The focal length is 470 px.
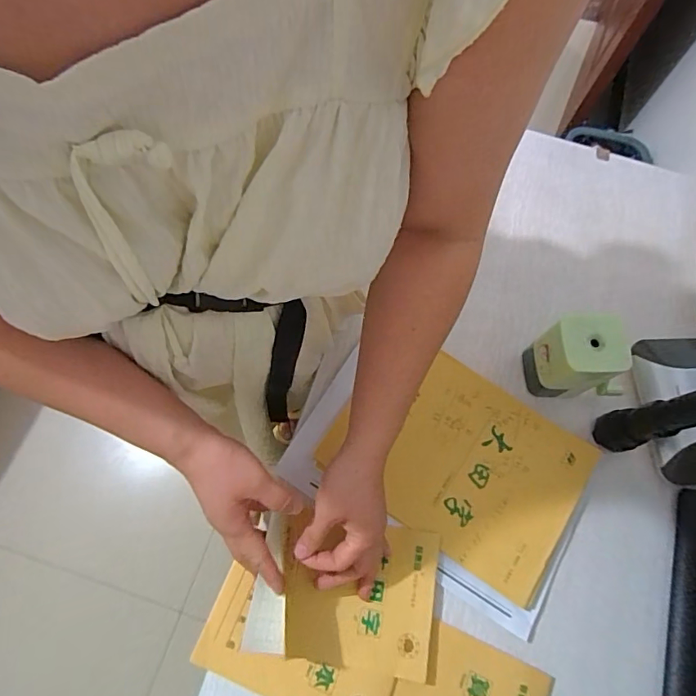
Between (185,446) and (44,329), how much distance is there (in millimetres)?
131

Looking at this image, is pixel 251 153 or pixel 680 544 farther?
pixel 680 544

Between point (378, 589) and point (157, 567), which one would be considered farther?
point (157, 567)

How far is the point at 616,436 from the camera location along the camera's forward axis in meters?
0.497

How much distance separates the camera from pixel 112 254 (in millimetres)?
236

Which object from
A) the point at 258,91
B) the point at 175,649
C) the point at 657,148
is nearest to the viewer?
the point at 258,91

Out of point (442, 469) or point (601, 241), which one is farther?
point (601, 241)

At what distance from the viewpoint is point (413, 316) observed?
1.227ft

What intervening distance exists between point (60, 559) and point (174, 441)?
3.406ft

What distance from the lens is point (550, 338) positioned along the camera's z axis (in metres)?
0.491

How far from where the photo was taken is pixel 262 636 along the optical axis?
0.406 meters

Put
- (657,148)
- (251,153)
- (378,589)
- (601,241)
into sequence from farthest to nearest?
1. (657,148)
2. (601,241)
3. (378,589)
4. (251,153)

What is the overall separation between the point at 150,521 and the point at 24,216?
1.176 metres

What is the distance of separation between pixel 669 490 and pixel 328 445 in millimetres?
374

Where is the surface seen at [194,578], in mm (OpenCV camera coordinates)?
(-379, 569, 1154)

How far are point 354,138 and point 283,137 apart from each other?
3.7cm

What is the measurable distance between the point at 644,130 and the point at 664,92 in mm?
97

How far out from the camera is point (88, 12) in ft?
0.525

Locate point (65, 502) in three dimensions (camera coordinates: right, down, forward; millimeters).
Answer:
(-714, 392, 1184)

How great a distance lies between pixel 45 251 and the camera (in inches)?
9.14

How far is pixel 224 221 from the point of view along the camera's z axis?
0.829 ft

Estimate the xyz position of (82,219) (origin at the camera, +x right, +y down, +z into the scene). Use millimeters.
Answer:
(-125, -60, 221)

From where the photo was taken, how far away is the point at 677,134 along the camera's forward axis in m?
1.171
